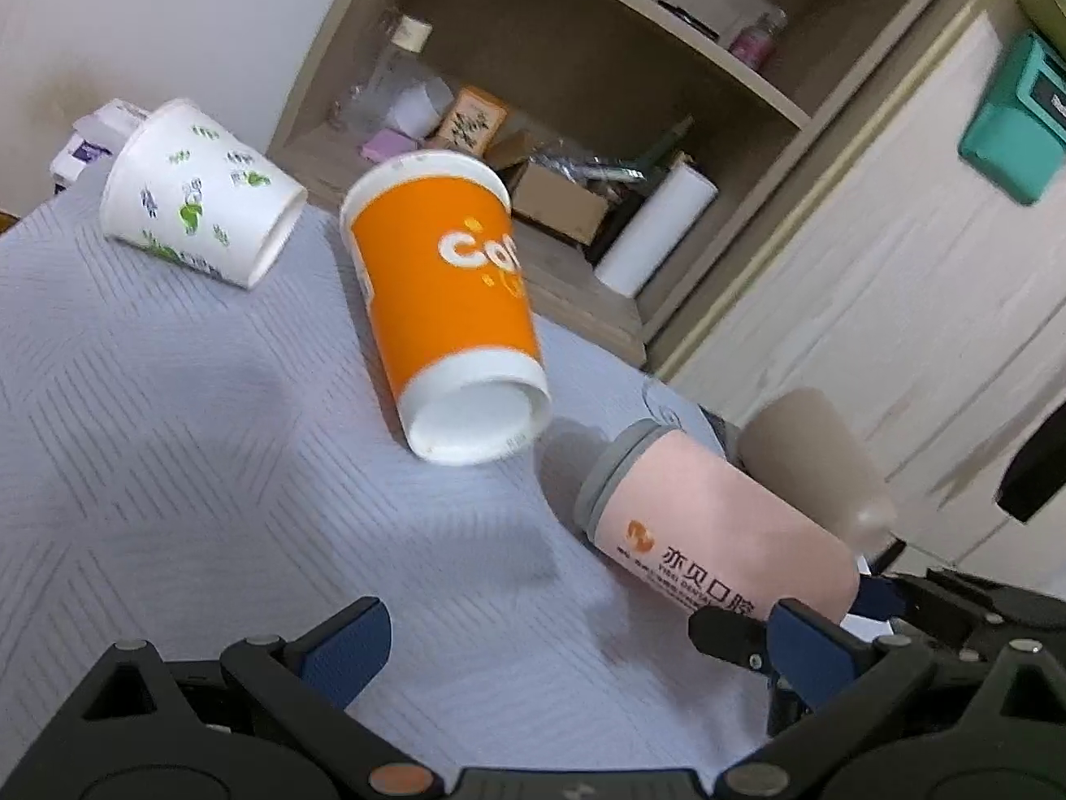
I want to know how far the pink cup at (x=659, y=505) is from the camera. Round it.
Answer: 23 centimetres
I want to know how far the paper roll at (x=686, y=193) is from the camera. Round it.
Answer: 64 centimetres
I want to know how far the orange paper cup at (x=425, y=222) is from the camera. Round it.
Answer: 24 centimetres
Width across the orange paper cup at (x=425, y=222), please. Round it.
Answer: 7 centimetres
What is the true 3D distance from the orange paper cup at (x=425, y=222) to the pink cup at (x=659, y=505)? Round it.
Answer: 15 centimetres
